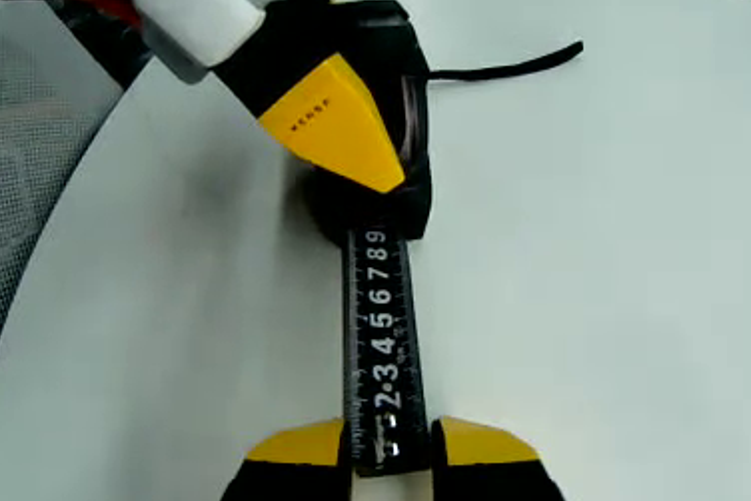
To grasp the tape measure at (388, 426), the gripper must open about 0.9 inches.
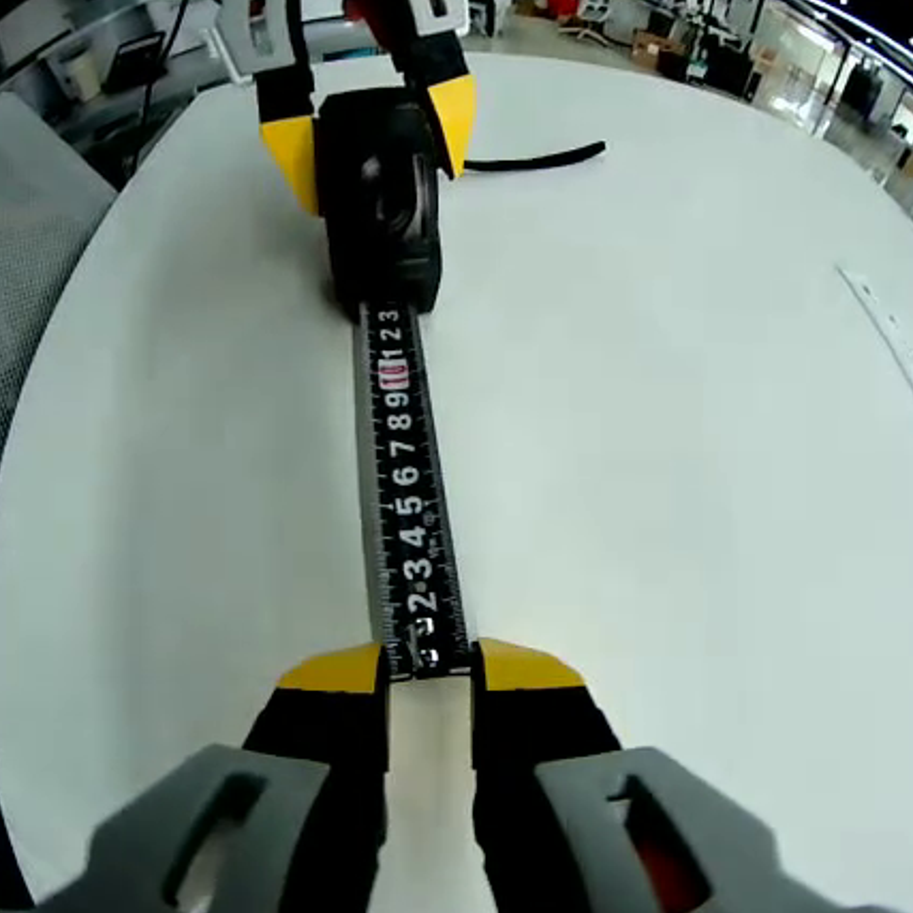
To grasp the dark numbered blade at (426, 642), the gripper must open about 0.8 inches.
